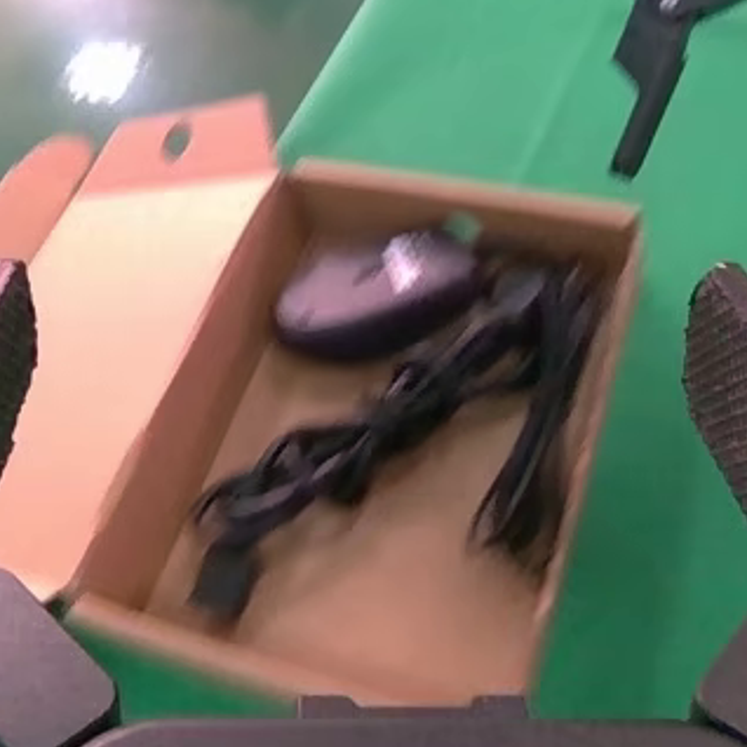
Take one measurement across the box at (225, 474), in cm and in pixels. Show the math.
Actual size ≈ 25.4 cm
Edge pixels: (171, 659), (317, 161)
Size in pixels = sqrt((317 - 171)^2 + (659 - 161)^2) = 519 px
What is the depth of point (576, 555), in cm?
43.2
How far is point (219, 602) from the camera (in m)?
0.450
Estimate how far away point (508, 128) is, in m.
0.589
